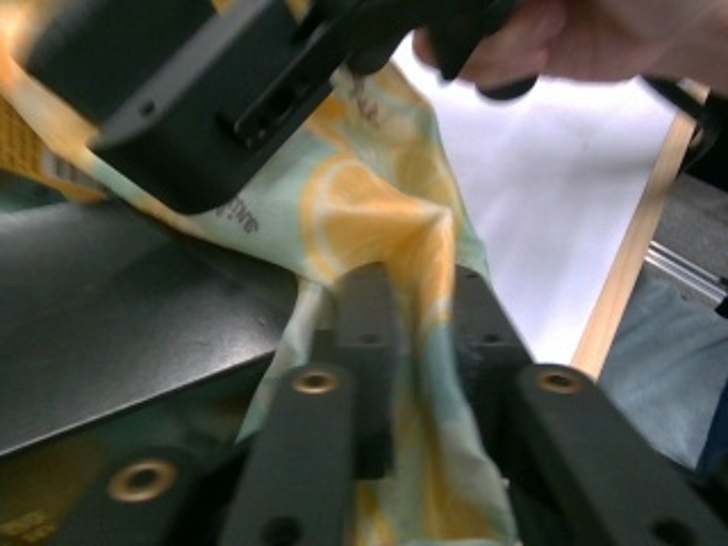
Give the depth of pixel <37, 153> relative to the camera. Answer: 13.3 cm.
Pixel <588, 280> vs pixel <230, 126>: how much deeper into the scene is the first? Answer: 12.5 cm.
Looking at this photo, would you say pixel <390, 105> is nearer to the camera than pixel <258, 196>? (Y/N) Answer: N.
